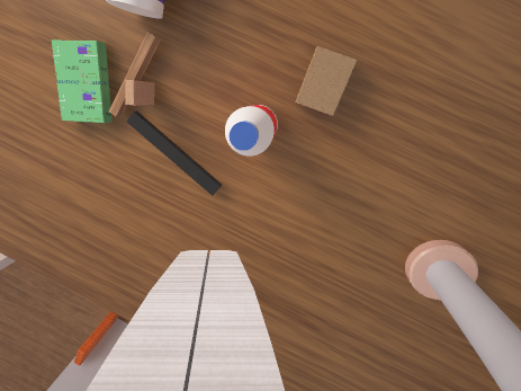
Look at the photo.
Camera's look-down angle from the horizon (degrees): 70 degrees
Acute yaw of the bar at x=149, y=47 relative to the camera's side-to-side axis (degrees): 55 degrees
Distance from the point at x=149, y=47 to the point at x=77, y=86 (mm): 129 mm
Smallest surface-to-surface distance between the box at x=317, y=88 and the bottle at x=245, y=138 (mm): 32 mm
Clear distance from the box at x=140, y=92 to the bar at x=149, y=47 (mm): 10 mm
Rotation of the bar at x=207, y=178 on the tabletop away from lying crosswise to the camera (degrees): 41 degrees
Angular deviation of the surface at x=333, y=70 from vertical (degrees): 90 degrees
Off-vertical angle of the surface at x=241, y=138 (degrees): 90 degrees
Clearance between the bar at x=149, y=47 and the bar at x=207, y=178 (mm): 15 mm
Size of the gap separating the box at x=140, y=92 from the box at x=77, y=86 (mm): 60 mm
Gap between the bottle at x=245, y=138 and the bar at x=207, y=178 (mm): 79 mm
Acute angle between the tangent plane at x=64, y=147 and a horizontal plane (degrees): 0 degrees
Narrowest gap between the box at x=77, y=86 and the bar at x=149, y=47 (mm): 8 mm
